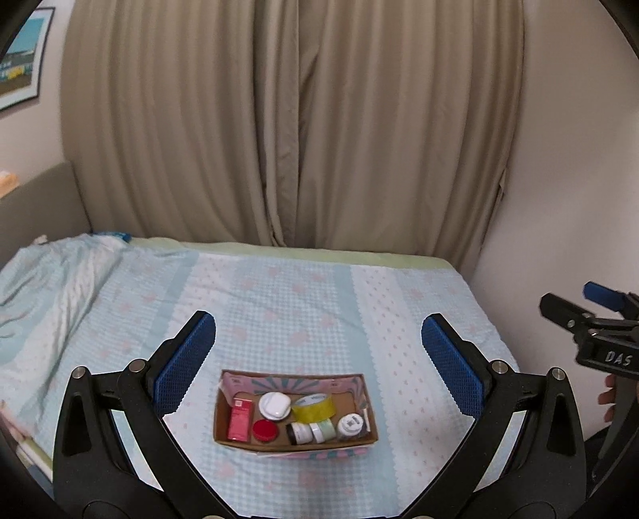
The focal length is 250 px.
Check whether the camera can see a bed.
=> Yes
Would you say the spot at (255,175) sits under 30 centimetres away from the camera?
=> No
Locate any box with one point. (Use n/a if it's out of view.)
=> (296,446)
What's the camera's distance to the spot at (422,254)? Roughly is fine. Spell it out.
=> One hundred eight centimetres
